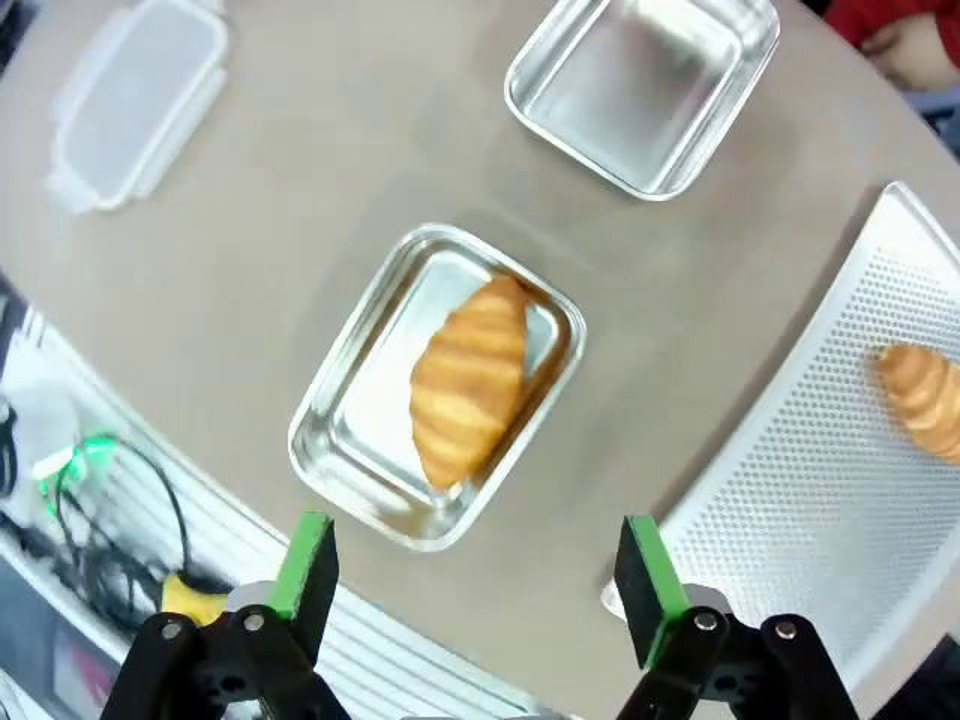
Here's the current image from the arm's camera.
Along its longest axis, how long is the golden croissant at (468, 374)?
12.6 cm

Quick check: the golden croissant at (468, 374) wider than 10 cm? Write 1 for yes and 0 for no.
0

Find the distance between the perforated tray and the camera.
36.9 cm

